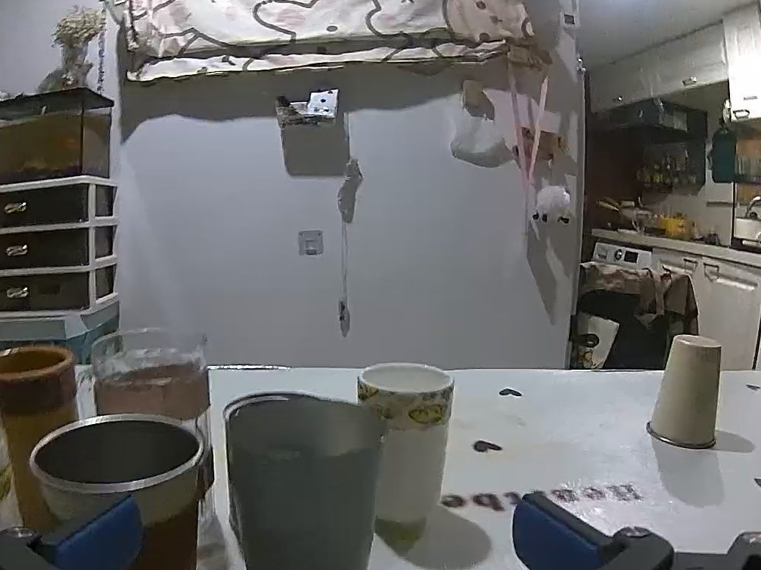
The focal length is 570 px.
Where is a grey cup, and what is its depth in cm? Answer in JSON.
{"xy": [302, 510], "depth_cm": 23.9}
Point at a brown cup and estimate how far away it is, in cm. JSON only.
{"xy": [26, 412], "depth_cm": 30.0}
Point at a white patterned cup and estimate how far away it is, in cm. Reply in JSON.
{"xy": [407, 443], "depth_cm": 35.1}
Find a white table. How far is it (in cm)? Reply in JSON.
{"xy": [556, 420], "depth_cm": 56.2}
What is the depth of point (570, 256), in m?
1.275
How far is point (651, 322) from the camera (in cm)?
137.0
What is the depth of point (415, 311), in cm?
130.5
